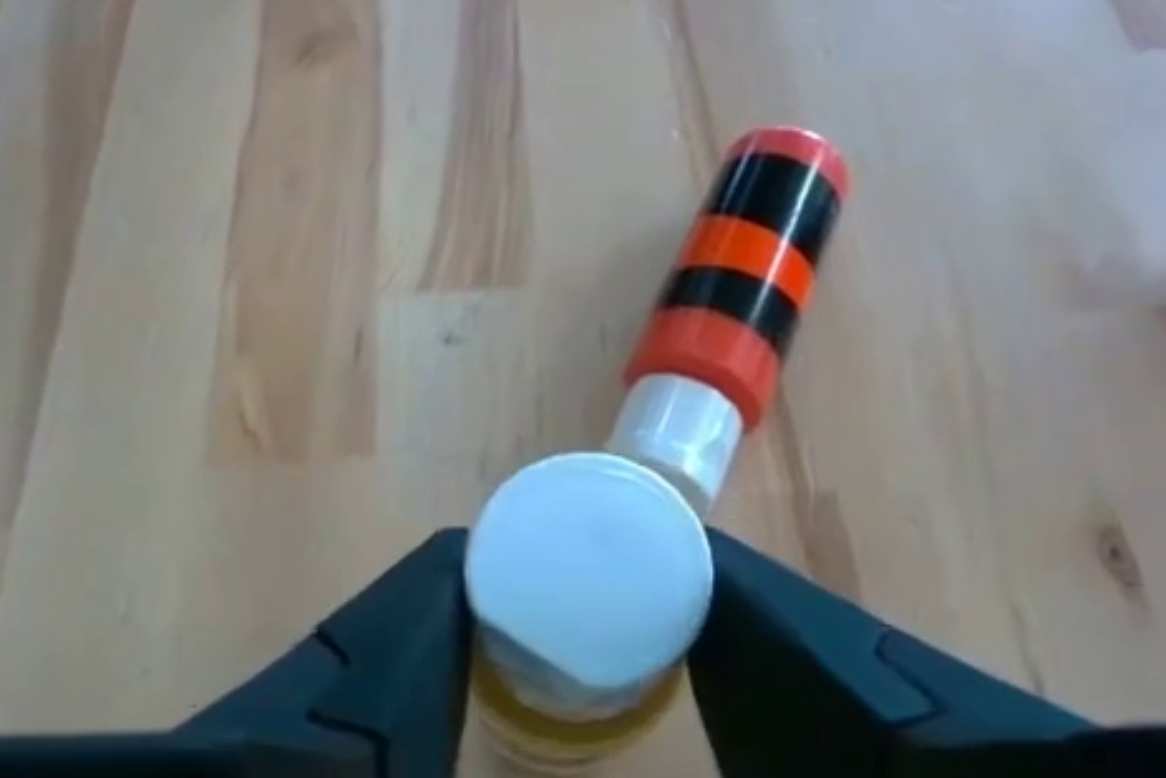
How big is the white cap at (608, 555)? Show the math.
Real span ≈ 2.9 cm
Opposite edges: (494, 663), (677, 491)
Apparent span = sqrt((677 - 494)^2 + (663 - 491)^2) = 251 px
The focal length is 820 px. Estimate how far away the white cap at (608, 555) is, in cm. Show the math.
Distance from the camera = focal length * real span / apparent span = 820 * 2.9 / 251 = 9.5 cm
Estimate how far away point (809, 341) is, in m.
0.215
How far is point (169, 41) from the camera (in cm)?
27.0
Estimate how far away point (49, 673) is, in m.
0.180
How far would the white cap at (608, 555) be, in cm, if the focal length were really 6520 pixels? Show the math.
Distance from the camera = focal length * real span / apparent span = 6520 * 2.9 / 251 = 75.3 cm
